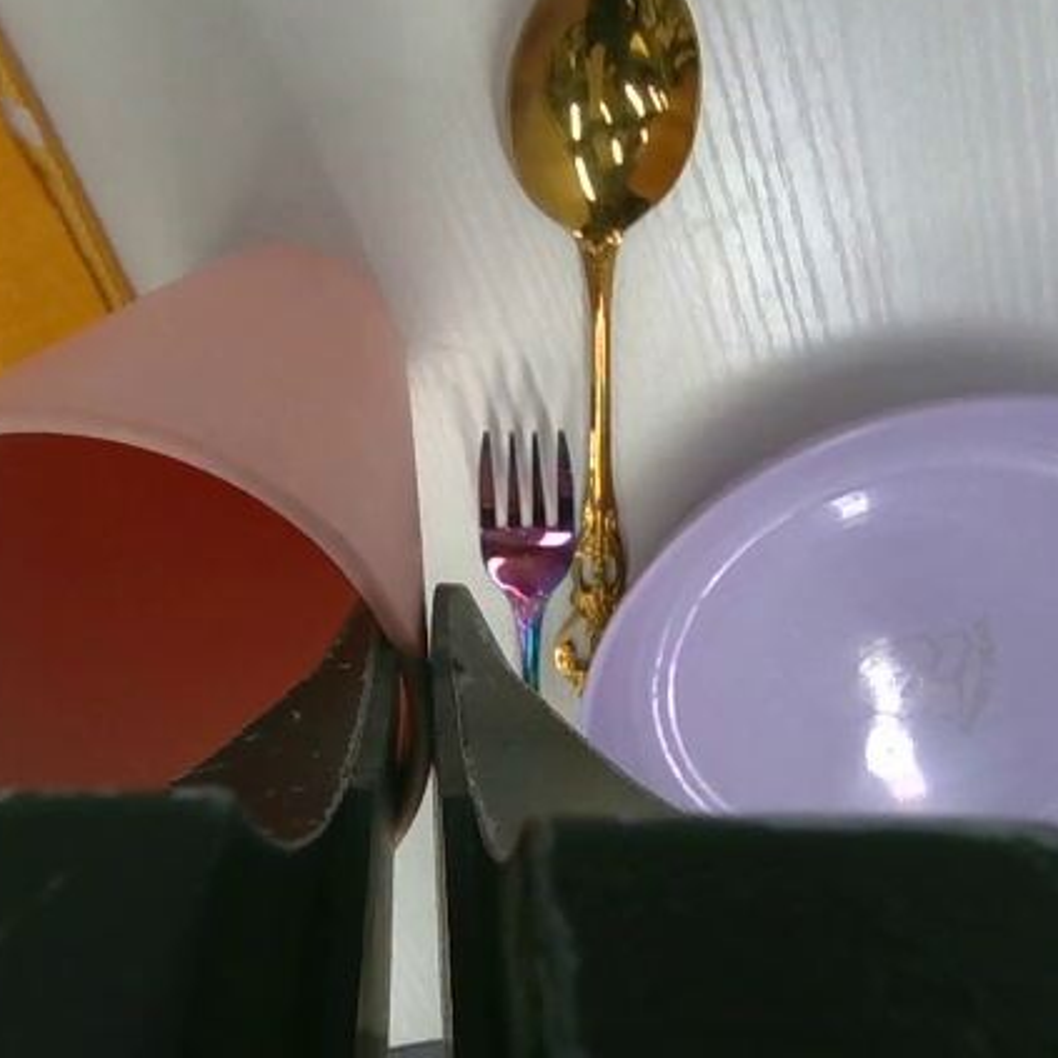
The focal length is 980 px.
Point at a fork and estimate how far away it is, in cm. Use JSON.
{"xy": [523, 556], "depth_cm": 27.9}
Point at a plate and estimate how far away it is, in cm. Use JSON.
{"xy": [961, 609], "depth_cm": 27.9}
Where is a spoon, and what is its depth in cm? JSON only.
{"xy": [606, 51], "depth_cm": 19.6}
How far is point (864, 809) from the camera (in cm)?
31.2
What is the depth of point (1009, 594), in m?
0.28
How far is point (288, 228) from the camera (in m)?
0.24
